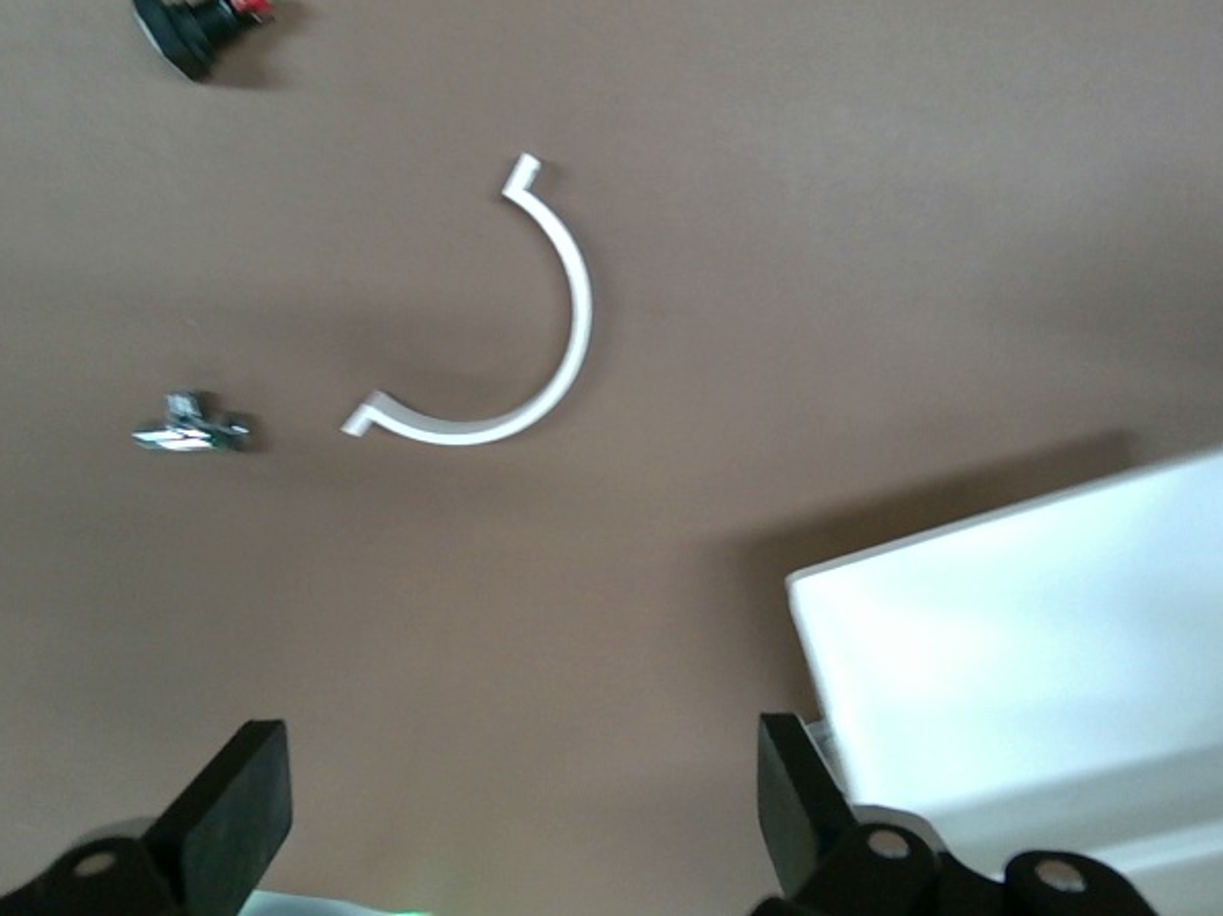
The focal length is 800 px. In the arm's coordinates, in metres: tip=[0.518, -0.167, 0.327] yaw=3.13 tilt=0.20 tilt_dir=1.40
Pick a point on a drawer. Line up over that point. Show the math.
Drawer: at (1023, 650)
Where the gripper would land: (578, 380)
Error right in the image: about 0.250 m
Error up in the image: about -0.139 m
Image right, in the arm's axes = (cos(yaw), sin(yaw)) = (cos(3.13), sin(3.13)) = (-1.000, 0.012)
Image up, in the arm's axes = (-sin(yaw), cos(yaw)) = (-0.012, -1.000)
Move = error right * image right + error up * image up = 0.250 * (-1.000, 0.012) + (-0.139) * (-0.012, -1.000) = (-0.248, 0.142) m
Goal = tip + move = (0.518, -0.167) + (-0.248, 0.142) = (0.270, -0.025) m
Distance to move = sqrt((-0.248)^2 + 0.142^2) = 0.286 m
Lined up before the move (within 0.02 m)? 0.286 >= 0.02, so no
